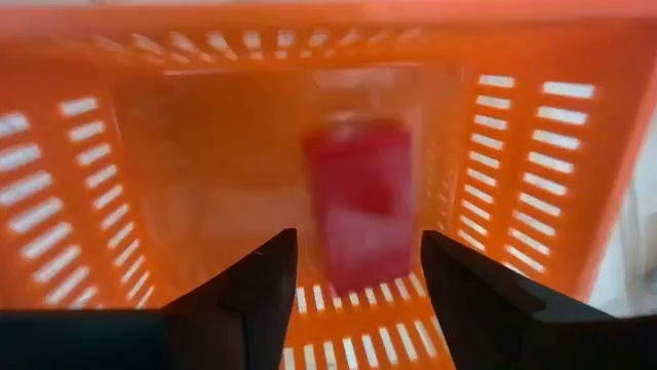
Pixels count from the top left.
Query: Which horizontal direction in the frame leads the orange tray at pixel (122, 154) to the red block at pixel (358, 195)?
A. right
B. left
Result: A
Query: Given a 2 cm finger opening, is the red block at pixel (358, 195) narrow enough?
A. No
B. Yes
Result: A
